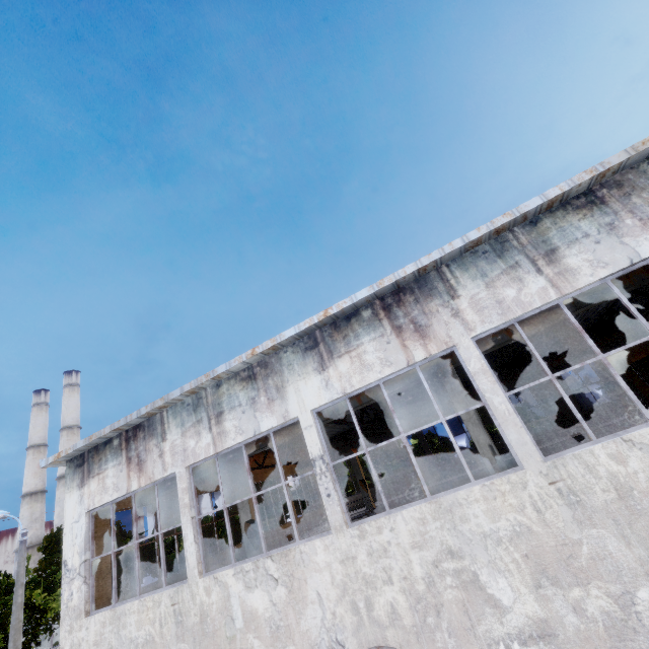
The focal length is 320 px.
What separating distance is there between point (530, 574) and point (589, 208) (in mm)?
7148

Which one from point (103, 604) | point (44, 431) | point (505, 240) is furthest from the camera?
point (44, 431)

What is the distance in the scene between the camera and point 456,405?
938cm

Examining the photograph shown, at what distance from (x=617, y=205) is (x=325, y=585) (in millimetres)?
9890

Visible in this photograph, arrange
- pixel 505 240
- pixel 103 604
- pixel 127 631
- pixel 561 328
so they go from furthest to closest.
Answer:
pixel 561 328, pixel 103 604, pixel 127 631, pixel 505 240

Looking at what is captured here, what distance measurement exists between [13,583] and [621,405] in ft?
130

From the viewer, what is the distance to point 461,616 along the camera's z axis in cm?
571

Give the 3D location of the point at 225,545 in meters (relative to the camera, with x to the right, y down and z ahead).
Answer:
(-8.09, 18.05, 26.56)

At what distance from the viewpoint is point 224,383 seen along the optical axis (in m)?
9.35

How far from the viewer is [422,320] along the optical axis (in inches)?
298

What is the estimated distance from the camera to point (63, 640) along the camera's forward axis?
29.3ft

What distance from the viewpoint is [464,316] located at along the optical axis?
23.7 ft

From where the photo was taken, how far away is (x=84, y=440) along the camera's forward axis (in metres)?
10.4

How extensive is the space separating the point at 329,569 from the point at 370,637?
1289 millimetres

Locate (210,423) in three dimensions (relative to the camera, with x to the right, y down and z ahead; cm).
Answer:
(-321, 278, 913)

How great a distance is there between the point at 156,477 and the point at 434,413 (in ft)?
55.0

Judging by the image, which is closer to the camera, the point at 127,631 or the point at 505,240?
the point at 505,240

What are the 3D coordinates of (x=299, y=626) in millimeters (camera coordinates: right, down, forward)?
(-512, 6217, 6688)

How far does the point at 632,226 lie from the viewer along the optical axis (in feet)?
21.1

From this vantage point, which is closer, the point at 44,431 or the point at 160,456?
the point at 160,456

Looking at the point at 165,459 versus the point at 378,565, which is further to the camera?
the point at 165,459

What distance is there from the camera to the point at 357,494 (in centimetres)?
2428

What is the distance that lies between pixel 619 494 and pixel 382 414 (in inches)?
749
